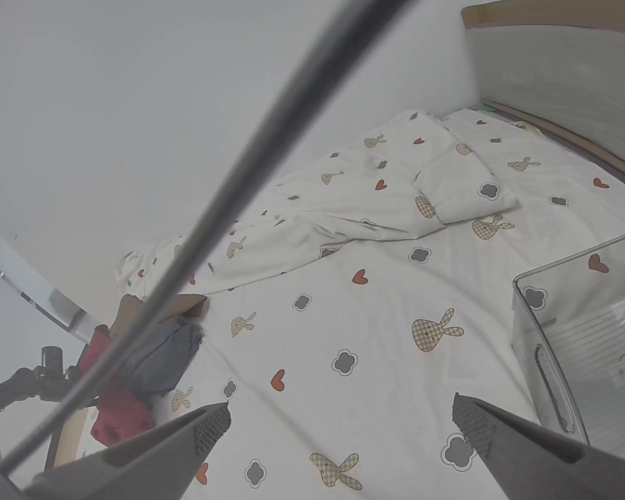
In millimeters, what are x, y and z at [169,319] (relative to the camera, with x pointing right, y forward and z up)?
(-405, 645, -184)

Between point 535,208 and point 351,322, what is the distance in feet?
1.519

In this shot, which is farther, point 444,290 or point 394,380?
point 444,290

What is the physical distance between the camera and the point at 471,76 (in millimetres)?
836

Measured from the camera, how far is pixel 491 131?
70.6cm

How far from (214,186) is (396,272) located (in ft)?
3.095

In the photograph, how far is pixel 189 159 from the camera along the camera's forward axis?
1058 millimetres

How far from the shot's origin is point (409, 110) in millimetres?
889

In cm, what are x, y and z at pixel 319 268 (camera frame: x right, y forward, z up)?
(1.7, 62.6, -4.6)

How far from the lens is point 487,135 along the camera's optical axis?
69.5cm

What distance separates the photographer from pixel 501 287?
13.62 inches

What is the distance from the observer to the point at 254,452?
1.165 feet

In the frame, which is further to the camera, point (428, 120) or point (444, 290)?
point (428, 120)

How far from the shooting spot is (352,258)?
0.590 meters

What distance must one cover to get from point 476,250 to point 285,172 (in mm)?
861

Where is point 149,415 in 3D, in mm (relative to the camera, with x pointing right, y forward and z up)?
(-470, 547, -437)

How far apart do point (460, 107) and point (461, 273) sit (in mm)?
925

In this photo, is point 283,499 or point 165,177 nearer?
point 283,499

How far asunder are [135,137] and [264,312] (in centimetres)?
101.8

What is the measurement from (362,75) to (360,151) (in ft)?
1.031

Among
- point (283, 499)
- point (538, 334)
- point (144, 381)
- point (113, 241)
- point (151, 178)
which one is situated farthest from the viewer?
point (113, 241)

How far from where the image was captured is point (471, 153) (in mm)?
539

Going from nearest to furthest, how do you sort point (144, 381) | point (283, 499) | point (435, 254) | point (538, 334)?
point (538, 334), point (283, 499), point (435, 254), point (144, 381)
